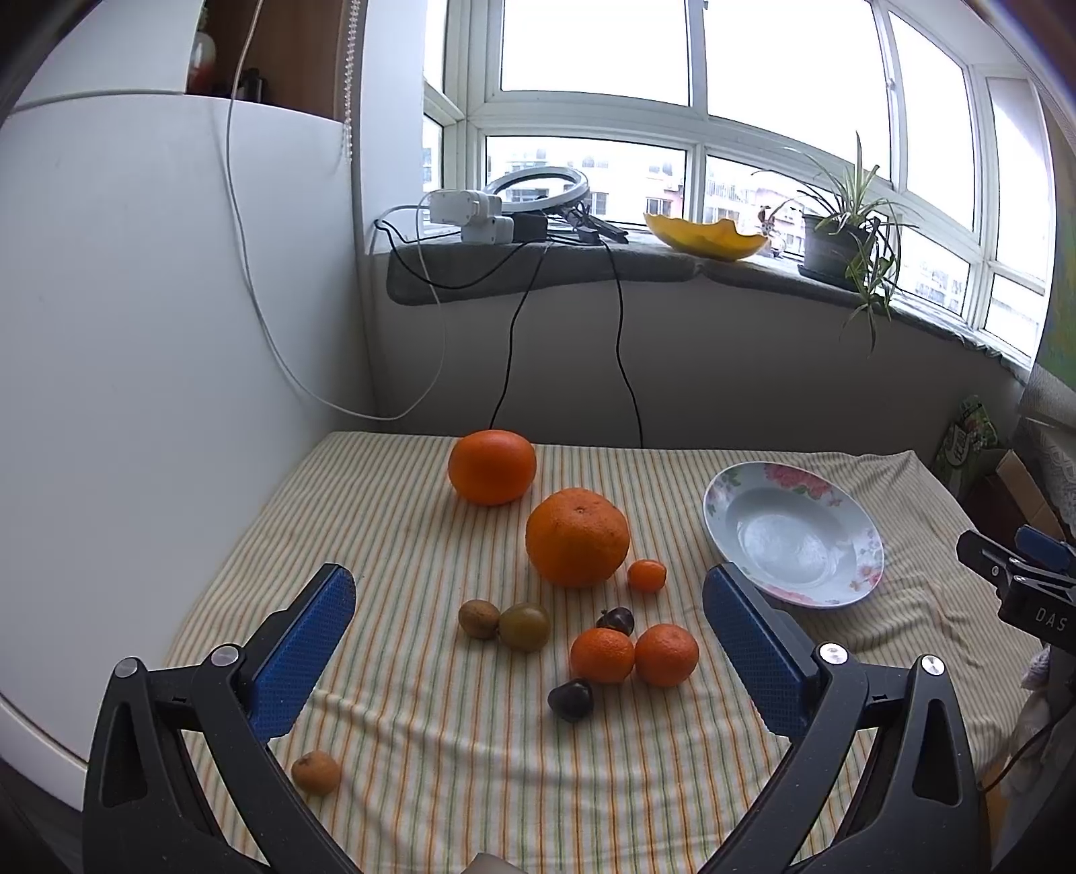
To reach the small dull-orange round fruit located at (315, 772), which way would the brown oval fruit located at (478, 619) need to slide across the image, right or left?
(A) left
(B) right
A
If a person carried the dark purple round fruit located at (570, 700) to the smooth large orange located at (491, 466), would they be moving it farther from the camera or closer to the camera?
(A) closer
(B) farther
B
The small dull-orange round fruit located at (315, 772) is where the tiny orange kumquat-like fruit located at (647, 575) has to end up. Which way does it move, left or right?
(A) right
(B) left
B
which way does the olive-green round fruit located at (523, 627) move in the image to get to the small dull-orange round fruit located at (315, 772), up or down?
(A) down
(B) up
A
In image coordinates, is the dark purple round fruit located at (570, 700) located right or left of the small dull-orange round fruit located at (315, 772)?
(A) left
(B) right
B
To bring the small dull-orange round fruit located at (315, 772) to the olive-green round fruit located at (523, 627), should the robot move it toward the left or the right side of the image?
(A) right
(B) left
A
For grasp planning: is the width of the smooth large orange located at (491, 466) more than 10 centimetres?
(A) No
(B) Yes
A
